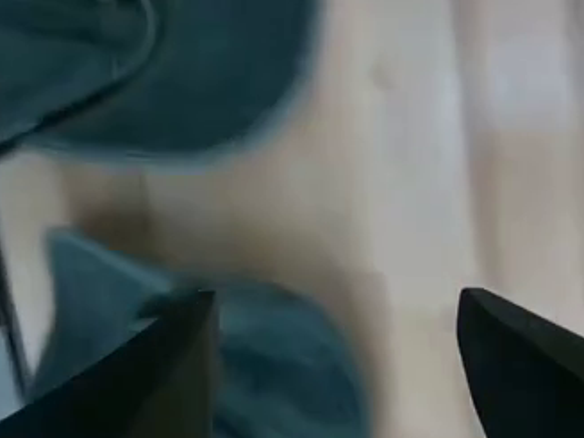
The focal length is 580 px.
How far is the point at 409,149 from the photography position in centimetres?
25.8

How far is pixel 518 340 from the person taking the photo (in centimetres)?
8.3

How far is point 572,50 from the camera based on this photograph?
0.725 feet

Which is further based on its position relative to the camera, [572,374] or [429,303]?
[429,303]

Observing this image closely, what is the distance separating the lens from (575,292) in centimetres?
23.6

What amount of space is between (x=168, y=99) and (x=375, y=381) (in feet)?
0.576

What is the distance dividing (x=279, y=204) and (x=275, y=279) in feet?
0.131

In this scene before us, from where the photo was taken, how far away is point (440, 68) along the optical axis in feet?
0.806

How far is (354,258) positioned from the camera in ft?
0.918

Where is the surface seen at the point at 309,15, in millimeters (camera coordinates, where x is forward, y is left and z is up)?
(265, -8, 93)

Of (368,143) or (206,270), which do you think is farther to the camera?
(206,270)

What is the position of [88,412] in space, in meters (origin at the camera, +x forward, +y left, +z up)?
(0.063, 0.022, -0.021)

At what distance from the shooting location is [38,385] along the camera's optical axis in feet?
1.226

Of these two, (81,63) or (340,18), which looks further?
(81,63)

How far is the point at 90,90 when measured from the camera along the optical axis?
30.3 cm

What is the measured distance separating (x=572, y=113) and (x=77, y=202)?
27.9cm

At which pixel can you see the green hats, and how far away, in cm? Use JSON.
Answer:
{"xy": [147, 29], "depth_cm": 29.0}

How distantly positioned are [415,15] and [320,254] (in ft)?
0.389
